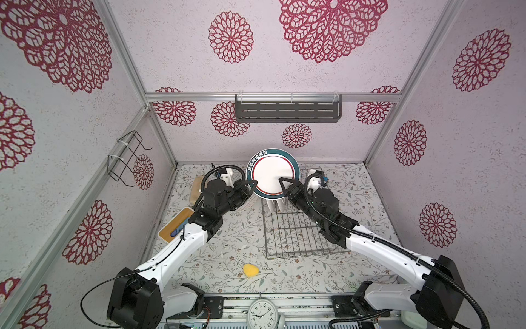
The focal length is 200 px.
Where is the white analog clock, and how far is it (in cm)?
(262, 313), 71.0 cm
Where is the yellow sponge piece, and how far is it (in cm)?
(250, 270), 82.8 cm
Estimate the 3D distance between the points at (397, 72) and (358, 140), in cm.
37.3
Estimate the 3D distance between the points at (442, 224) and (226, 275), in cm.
85.9
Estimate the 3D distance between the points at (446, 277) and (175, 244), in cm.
58.3
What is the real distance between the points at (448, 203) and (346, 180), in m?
0.47
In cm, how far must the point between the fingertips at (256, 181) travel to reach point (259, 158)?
9.3
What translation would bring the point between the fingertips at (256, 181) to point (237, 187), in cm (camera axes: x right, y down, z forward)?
-5.9, 1.9, -8.7
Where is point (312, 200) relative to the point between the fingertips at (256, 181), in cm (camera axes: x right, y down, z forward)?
16.7, 5.4, -19.1
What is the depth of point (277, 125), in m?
1.10
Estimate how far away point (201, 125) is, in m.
1.08
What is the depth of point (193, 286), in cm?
68.1
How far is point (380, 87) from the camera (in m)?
0.94
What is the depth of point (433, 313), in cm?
42.9
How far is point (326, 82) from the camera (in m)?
0.91
